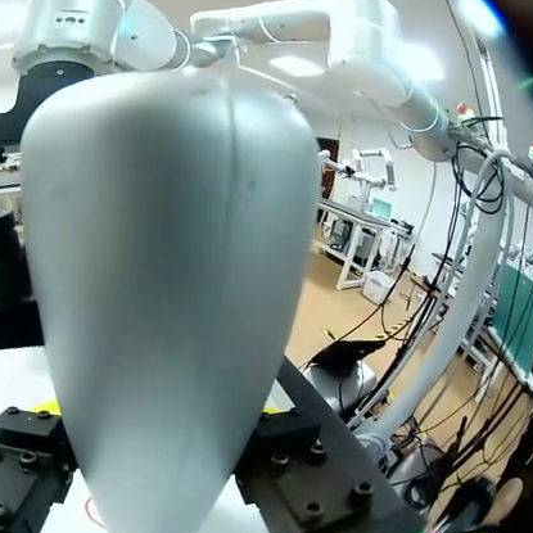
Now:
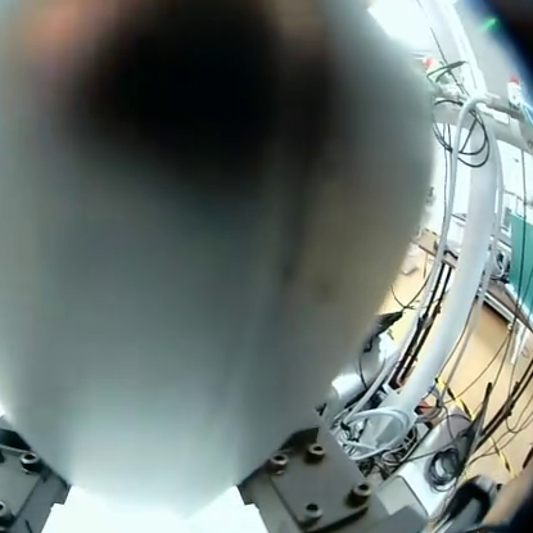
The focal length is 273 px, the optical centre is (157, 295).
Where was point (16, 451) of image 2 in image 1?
on the gripper
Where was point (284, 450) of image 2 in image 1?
on the gripper
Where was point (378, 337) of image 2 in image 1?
[356, 363]
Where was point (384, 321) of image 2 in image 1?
[367, 348]
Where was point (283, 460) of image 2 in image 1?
on the gripper
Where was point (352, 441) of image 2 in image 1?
hidden
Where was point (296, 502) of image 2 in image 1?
on the gripper
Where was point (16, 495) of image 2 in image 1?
on the gripper
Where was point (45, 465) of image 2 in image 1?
on the gripper
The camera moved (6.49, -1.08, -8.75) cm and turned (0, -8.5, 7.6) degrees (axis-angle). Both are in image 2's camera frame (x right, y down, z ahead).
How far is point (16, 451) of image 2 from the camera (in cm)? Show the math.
In image 1: it moves with the camera, so can't triangulate
Estimated depth ~ 6.6 cm
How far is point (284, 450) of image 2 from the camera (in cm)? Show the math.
In image 1: it moves with the camera, so can't triangulate
Estimated depth ~ 6.7 cm
